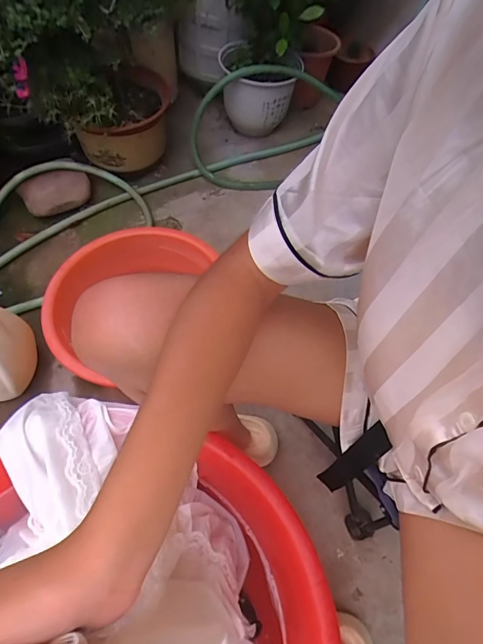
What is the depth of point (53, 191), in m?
0.971
